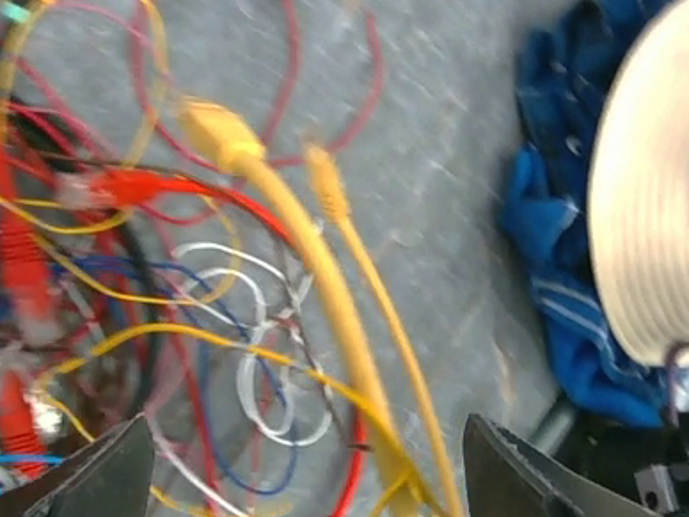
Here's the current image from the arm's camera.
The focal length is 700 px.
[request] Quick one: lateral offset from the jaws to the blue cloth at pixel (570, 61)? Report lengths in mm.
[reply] 168 millimetres right
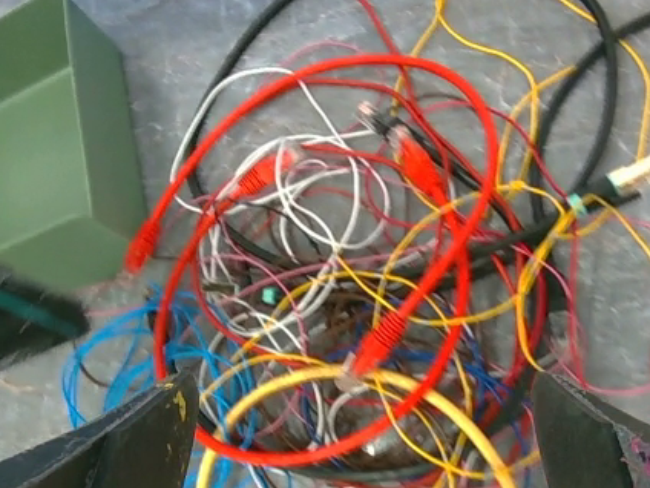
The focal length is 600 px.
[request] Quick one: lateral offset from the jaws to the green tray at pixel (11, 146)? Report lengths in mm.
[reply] 276 millimetres left
